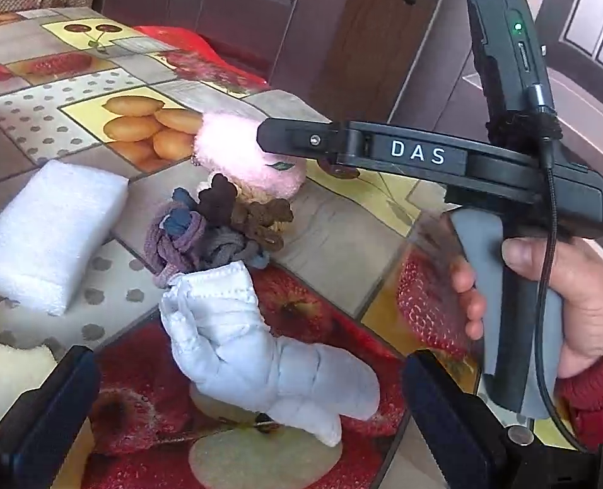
estimated depth of the spot at pixel (305, 60) = 25.3 in.
camera-to-spot at pixel (532, 292) distance = 6.5 in.
measured depth of the spot at pixel (18, 46) = 12.7 in.
sensor-to-spot at pixel (62, 193) distance = 6.5 in.
the spot at pixel (116, 113) z-depth = 11.0 in.
farther from lens, the spot at pixel (212, 45) or the spot at pixel (479, 15) = The spot at pixel (212, 45).
